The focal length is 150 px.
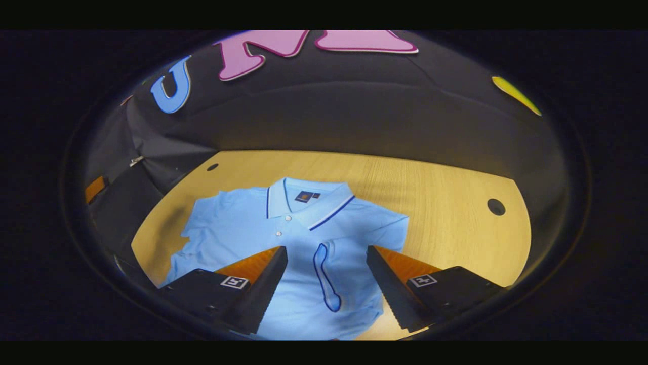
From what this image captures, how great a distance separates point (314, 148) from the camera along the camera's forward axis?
1.331 feet

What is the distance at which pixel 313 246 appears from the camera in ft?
0.762

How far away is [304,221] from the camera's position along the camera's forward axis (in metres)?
0.266

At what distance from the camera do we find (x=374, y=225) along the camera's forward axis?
0.788 feet

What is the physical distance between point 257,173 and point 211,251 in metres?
0.264

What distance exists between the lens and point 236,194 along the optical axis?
1.123 feet

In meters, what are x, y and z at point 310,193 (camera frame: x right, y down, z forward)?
(-0.028, -0.002, 0.310)

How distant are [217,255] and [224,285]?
0.792 ft

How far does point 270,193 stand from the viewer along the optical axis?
1.061 feet

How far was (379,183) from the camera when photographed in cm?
31.2

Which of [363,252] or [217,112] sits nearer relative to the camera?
[363,252]

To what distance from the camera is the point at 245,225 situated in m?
0.275

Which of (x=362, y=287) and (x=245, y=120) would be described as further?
(x=245, y=120)

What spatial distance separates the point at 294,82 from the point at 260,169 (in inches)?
11.06

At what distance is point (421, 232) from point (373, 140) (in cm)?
24.5

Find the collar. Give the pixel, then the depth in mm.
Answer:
(309, 198), 302 mm

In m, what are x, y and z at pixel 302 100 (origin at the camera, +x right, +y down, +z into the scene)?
(-0.045, -0.219, 0.254)
